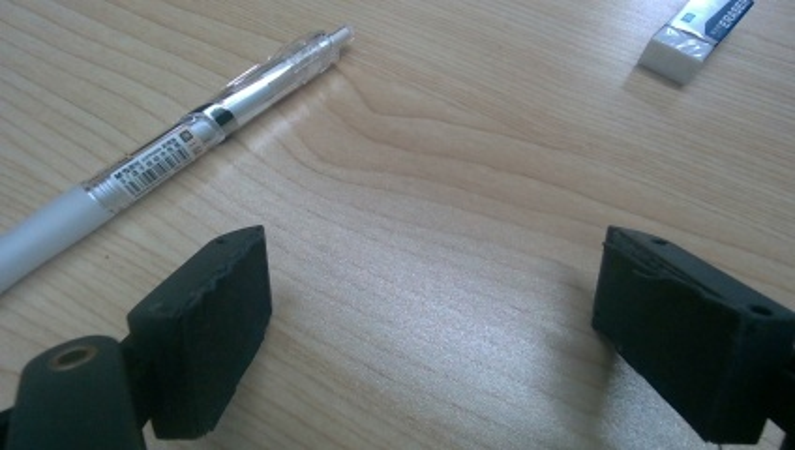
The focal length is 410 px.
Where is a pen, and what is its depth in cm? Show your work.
Position in the image: (92, 201)
Endpoints: (160, 137), (181, 168)
Apparent size = sqrt((181 - 160)^2 + (168 - 137)^2) = 37 px
Physical size: about 1.0 cm
Distance = focal length * physical size / apparent size = 410 * 1.0 / 37 = 11.1 cm
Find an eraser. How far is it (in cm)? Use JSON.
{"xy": [679, 47], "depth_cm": 13.2}
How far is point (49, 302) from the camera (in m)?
0.103
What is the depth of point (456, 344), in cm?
9.8
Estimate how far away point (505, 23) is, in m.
0.154
